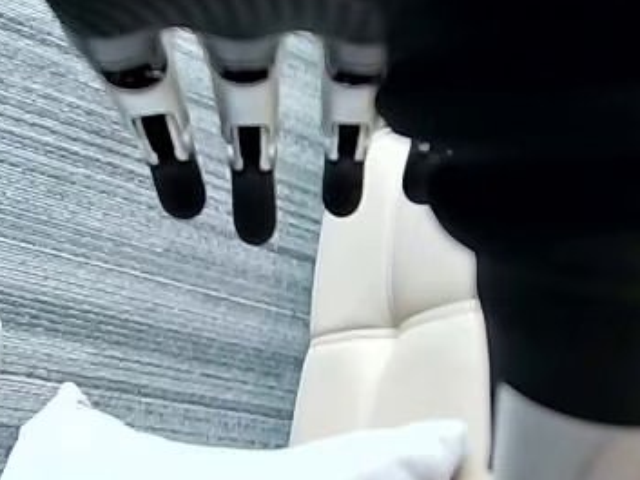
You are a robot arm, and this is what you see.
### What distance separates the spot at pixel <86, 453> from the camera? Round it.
39 cm

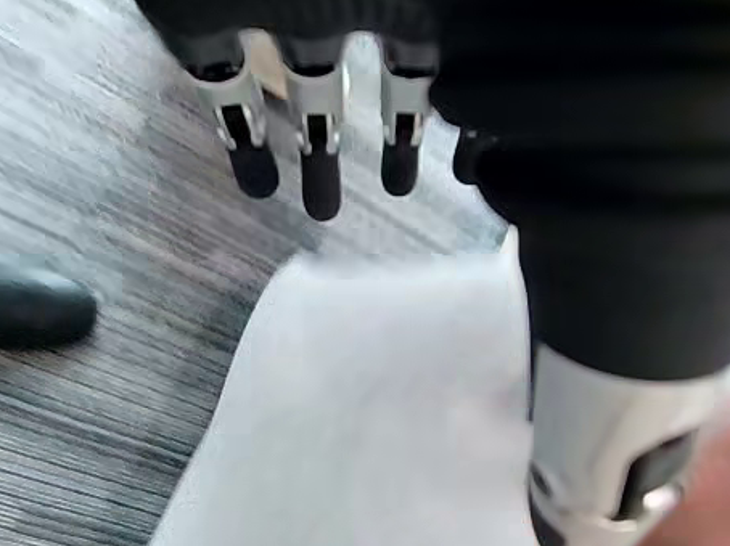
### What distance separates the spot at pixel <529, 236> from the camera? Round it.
7 cm

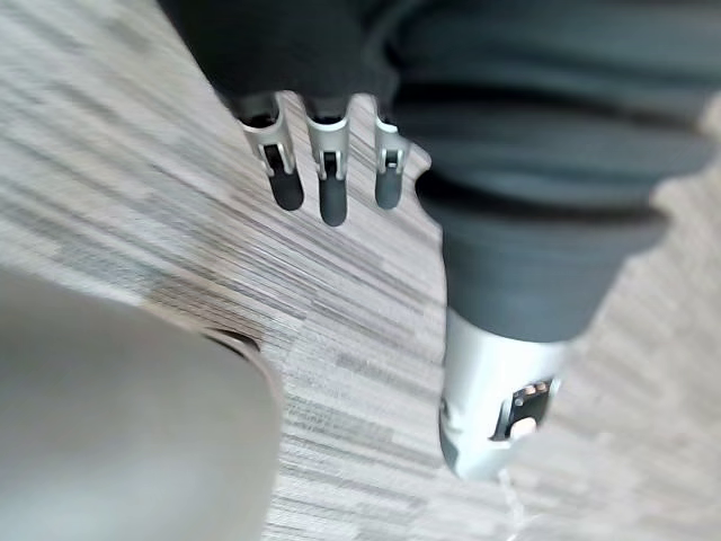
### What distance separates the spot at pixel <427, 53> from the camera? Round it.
5 cm

